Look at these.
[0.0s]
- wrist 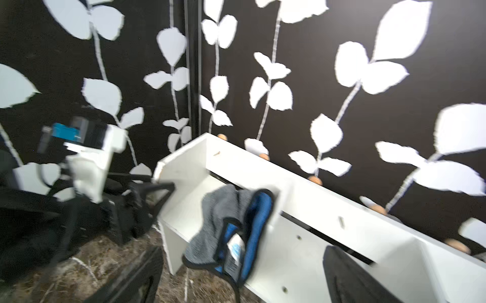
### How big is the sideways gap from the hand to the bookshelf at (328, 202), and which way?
right 14.4 centimetres

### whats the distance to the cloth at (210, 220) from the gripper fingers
about 19.7 centimetres

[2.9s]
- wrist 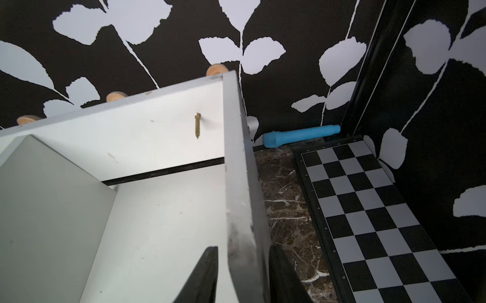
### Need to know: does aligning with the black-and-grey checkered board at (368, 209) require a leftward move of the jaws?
no

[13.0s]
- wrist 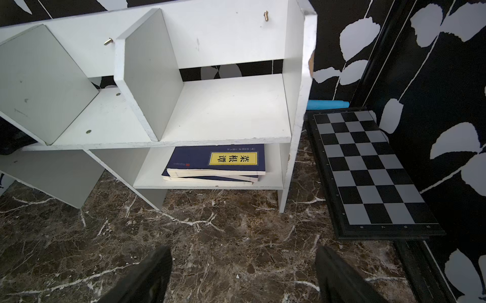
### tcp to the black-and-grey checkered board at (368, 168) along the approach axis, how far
about 29.3 centimetres

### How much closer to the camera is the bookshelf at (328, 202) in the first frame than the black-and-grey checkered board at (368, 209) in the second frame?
6.4 centimetres

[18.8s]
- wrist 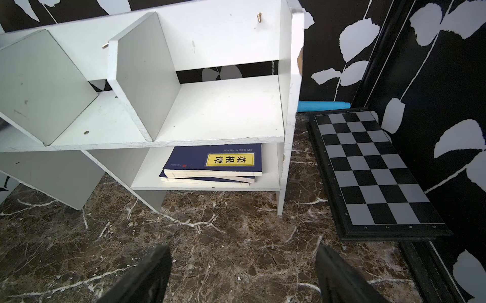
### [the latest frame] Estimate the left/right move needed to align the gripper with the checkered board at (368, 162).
right 30.6 centimetres

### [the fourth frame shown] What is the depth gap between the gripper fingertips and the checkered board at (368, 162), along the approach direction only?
about 30.2 centimetres

